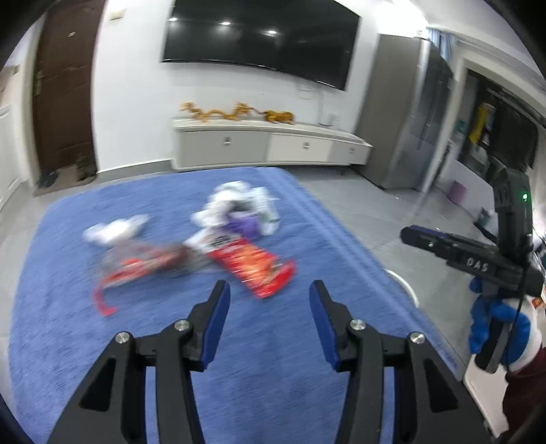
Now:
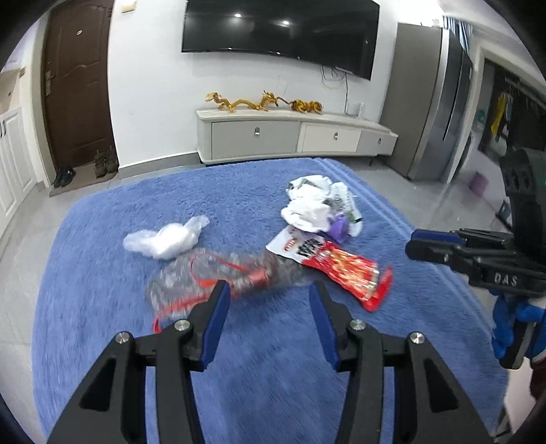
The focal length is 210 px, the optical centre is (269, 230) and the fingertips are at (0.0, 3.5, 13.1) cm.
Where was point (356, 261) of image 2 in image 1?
[259, 255]
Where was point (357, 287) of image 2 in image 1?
[254, 277]
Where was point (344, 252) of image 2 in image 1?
[250, 248]
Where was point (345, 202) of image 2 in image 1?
[261, 203]
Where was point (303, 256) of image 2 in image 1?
[210, 250]
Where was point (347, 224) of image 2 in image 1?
[258, 223]
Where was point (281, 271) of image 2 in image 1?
[186, 261]
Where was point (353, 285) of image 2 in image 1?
[250, 275]
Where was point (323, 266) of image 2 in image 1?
[226, 259]
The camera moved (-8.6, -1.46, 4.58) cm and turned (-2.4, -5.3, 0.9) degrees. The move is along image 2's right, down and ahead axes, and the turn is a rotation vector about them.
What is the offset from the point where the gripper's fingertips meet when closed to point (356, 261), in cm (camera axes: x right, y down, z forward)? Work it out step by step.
Match in image 1: (259, 255)
Lens distortion: too large to triangulate
Estimated depth ≈ 22.2 cm
Right of the camera ≈ 9.8 cm
Down from the camera ≈ 3.6 cm
From the fingertips = (right, down, depth) - fingertips = (9.8, 3.6, 22.2) - (0.0, 3.5, 13.1) = (9.8, 0.1, 9.1) cm
Would closing now pinch that exact spot? no
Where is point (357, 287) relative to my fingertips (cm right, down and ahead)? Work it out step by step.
Match in image 1: (254, 277)
Lens distortion: too large to triangulate
Estimated depth ≈ 19.6 cm
Right of the camera ≈ 9.0 cm
Down from the camera ≈ 5.8 cm
From the fingertips = (right, down, depth) - fingertips = (9.0, 5.8, 19.6) - (0.0, 3.5, 13.1) = (9.0, 2.3, 6.5) cm
Would closing now pinch that exact spot? no
